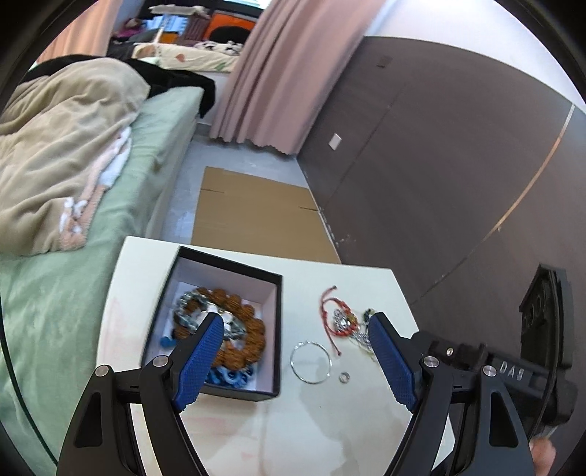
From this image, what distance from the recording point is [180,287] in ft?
0.71

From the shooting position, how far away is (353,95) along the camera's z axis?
3.549 ft

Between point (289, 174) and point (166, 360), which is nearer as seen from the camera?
point (166, 360)

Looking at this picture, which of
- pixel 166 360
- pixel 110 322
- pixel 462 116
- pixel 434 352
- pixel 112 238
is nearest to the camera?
pixel 166 360

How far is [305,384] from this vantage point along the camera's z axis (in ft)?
0.69

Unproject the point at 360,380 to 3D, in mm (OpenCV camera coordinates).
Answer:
(79, 152, 233)

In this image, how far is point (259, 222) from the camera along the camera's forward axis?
1031 mm

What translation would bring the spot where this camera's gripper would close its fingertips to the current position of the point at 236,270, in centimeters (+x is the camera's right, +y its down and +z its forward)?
(-5.6, -2.0, 7.9)

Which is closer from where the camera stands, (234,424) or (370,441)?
(234,424)

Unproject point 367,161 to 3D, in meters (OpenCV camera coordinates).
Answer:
(0.345, -0.446, 0.973)

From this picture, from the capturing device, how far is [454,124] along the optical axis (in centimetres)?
55.0

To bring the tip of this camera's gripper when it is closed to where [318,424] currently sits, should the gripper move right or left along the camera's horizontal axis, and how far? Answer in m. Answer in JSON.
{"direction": "right", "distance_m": 0.024}

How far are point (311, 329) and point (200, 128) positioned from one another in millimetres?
1569

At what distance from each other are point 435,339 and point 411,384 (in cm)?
10.9

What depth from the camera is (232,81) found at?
1034 millimetres

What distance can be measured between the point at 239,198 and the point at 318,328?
37.46 inches

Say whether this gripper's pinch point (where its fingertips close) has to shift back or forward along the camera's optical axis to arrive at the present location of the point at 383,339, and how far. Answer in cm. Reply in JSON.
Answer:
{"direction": "back", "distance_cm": 4.0}

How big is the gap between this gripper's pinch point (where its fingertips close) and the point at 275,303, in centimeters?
7.8

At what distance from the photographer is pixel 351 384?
0.743 ft

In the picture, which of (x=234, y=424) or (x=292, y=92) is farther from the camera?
(x=292, y=92)

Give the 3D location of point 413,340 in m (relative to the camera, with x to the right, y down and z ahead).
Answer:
(0.096, 0.070, 0.156)

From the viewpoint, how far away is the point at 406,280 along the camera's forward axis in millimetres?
730

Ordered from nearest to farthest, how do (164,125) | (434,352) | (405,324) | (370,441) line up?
(434,352) → (370,441) → (405,324) → (164,125)

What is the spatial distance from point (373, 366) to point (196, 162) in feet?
4.33

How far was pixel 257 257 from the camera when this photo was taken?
0.976 ft

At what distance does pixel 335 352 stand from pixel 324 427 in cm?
9.3

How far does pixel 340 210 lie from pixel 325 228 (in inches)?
5.46
